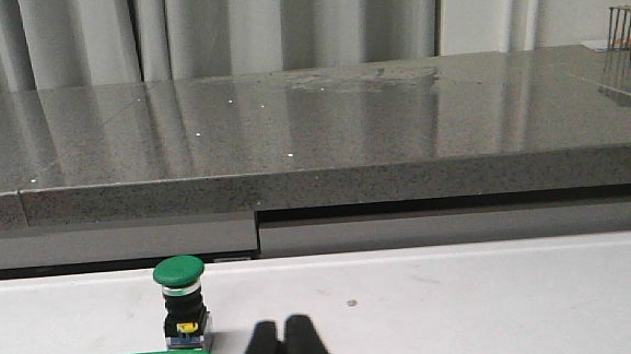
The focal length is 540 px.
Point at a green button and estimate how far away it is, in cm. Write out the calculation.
Position in the image: (177, 272)
Opposite edges: (154, 271), (202, 271)
Apparent size = 202 - 154 = 48 px
Actual size ~ 3.5 cm
Depth = focal length * actual size / apparent size = 540 * 3.5 / 48 = 39.4 cm
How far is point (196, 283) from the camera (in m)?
0.40
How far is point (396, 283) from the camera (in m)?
0.49
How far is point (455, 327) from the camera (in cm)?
43.0
